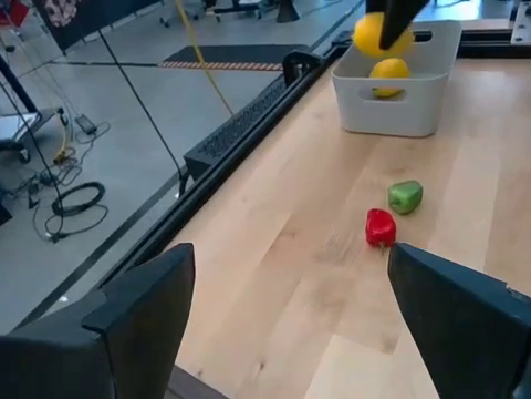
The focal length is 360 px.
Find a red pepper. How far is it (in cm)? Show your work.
Location: (379, 220)
Edge pixels: (380, 210), (380, 246)
Span in the image = 246 - 210 = 36 px
True span ≈ 3.5 cm
Depth = focal length * true span / span in the image = 360 * 3.5 / 36 = 35.0 cm
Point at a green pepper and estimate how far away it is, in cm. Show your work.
Location: (404, 192)
Edge pixels: (388, 197), (422, 197)
Span in the image = 422 - 388 = 34 px
True span ≈ 3.3 cm
Depth = focal length * true span / span in the image = 360 * 3.3 / 34 = 34.9 cm
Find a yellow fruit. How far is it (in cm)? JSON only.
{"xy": [370, 26], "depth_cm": 41.4}
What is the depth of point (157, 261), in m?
0.091
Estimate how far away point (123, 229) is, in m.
1.797
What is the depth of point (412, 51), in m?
0.567
